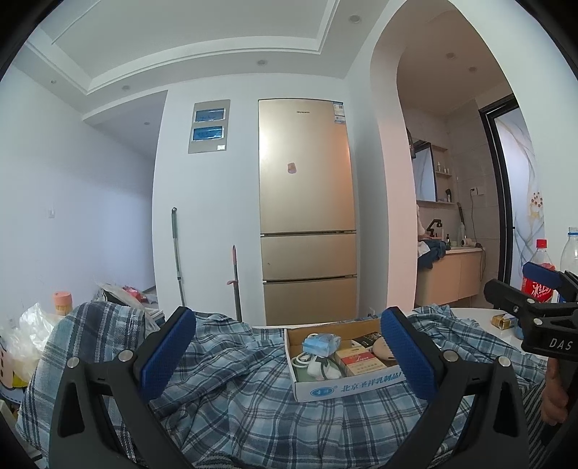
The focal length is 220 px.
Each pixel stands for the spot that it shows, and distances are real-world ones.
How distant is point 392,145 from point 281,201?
872 mm

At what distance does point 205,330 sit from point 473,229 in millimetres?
2335

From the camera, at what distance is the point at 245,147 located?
1633 mm

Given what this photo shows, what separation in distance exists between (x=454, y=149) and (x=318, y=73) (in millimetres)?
1622

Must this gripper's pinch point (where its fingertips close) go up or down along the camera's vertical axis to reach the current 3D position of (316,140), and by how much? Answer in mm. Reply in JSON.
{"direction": "up", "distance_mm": 625}

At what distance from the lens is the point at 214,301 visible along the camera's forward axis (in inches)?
65.13

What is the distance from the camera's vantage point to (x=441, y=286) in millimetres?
1340

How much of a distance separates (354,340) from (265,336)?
0.20 meters

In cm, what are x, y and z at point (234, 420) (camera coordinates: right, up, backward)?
(-6.4, -20.7, -19.4)

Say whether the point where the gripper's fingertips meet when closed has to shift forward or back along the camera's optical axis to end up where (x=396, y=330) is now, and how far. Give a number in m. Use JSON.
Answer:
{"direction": "back", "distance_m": 0.036}

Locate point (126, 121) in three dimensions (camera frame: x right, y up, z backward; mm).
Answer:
(-2050, 1540, -1921)

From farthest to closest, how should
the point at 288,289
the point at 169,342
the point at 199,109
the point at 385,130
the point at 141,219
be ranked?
the point at 141,219, the point at 199,109, the point at 385,130, the point at 288,289, the point at 169,342

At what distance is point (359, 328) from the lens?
1.436ft

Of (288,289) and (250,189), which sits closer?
(288,289)

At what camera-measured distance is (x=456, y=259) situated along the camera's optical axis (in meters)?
1.33

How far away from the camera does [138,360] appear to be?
0.06m

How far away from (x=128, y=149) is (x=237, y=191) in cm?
255.9

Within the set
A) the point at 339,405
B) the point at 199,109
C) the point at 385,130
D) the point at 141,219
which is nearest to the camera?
the point at 339,405

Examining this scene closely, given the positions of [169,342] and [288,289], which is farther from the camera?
[288,289]

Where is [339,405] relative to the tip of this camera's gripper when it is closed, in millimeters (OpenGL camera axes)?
(68, -182, -102)

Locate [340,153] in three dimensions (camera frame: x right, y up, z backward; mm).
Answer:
(294, 520, -1181)

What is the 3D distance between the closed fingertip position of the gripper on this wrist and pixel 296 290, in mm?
1072

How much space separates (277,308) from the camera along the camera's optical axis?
117.8 centimetres

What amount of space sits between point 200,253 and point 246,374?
145.8 cm

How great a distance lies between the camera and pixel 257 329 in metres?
0.49

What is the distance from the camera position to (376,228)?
147.1 centimetres

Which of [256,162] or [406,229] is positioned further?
[256,162]
